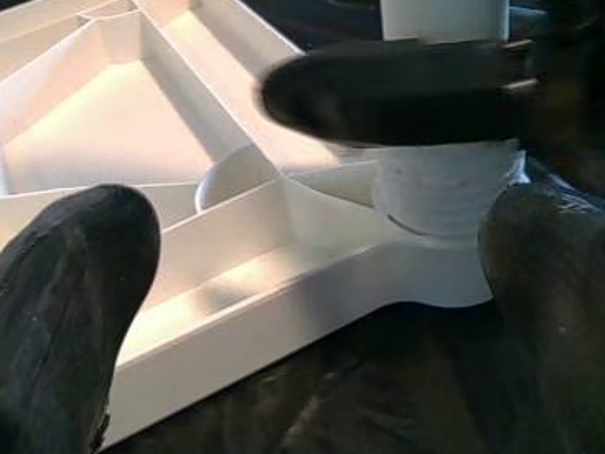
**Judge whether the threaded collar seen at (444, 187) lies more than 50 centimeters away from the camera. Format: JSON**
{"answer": false}

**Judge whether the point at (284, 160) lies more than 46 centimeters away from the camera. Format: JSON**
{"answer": false}

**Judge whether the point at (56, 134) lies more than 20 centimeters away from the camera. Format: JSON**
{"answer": true}

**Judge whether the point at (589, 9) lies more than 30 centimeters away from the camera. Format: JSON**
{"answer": false}

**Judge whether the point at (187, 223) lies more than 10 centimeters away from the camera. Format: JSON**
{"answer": true}

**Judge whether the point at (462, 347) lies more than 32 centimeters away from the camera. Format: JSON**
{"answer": false}

